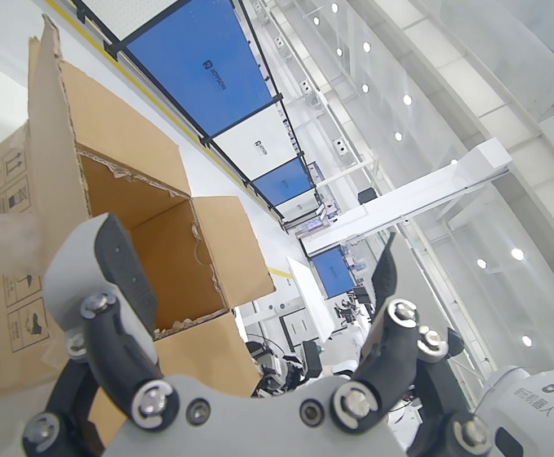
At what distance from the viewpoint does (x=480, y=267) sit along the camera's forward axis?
222.17 inches

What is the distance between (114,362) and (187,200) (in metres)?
0.482

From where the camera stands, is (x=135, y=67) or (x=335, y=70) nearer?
(x=135, y=67)

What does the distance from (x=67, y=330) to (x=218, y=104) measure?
331.9 centimetres

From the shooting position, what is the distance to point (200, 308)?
1.534 feet

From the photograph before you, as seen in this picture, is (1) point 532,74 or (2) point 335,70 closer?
(1) point 532,74

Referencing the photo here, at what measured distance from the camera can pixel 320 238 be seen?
20.130 ft

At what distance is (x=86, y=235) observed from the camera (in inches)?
3.41

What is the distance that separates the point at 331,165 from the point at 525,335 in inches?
203.24

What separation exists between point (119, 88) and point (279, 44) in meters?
5.648

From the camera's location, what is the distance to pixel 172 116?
2.780 metres

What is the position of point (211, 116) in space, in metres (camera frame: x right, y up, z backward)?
(-0.770, 1.334, -3.112)

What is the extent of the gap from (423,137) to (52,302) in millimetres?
6301

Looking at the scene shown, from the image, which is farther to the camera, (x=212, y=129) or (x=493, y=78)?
(x=493, y=78)

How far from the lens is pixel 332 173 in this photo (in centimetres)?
658.9

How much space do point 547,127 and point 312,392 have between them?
17.974 feet

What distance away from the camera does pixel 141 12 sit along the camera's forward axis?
6.263 ft

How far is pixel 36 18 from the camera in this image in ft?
4.447

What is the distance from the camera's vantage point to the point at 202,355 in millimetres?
329

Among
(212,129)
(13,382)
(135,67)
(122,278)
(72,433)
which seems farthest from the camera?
(212,129)

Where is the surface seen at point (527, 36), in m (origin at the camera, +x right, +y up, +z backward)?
(3.360, 2.558, -3.395)

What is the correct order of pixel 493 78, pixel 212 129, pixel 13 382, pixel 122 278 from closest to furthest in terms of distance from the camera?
1. pixel 122 278
2. pixel 13 382
3. pixel 212 129
4. pixel 493 78

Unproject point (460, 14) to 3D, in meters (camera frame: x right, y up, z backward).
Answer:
(2.885, 3.356, -4.083)
